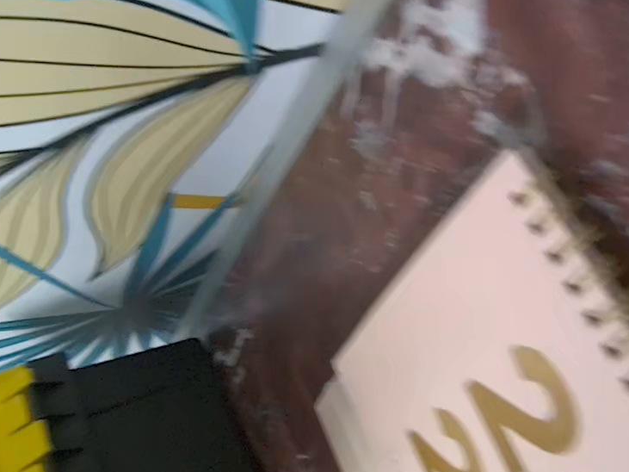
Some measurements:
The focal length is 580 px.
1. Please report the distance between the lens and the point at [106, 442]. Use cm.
Depth: 44.3 cm.
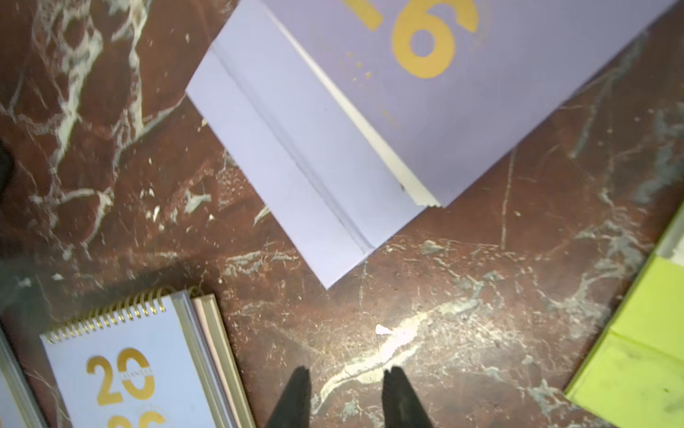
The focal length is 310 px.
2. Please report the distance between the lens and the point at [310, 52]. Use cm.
Depth: 16.2 cm.
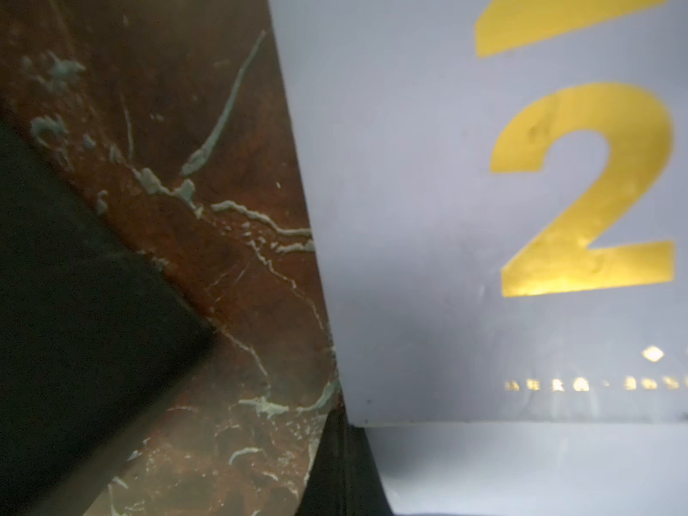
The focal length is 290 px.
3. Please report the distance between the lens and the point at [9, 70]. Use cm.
Depth: 9.9 cm.
